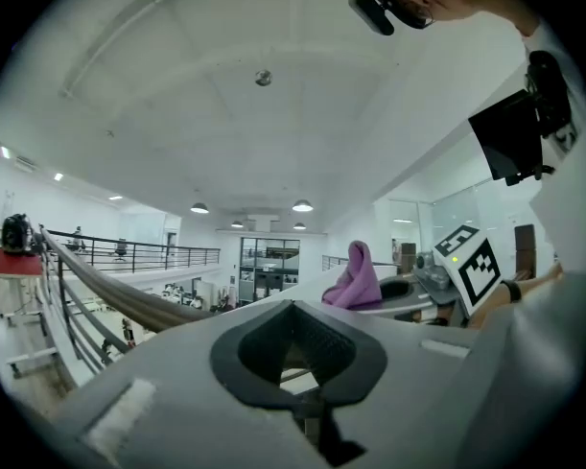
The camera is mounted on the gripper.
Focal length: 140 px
Checking: how far is the surface at (383, 247) from the surface at (194, 232) (cm)? No need to be exact. Answer in JSON.
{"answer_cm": 684}
How much distance lies between the surface at (202, 287) and the surface at (258, 255), point to point (cm)? No need to be exact. Answer in JSON.
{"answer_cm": 374}
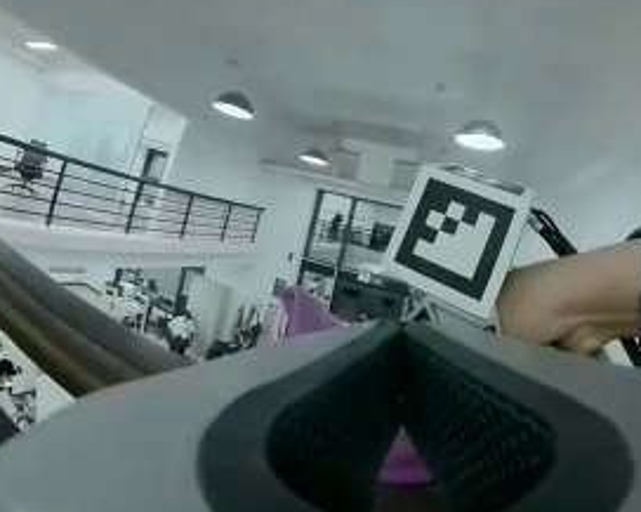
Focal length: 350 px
Checking: how far is the surface at (486, 17) from the surface at (119, 17) (cm)? No need to be exact. Answer in JSON.
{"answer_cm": 441}
How much distance lies between the surface at (213, 88) and the surface at (222, 41), point to point (cm)? No need to be exact. Answer in JSON.
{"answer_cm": 87}
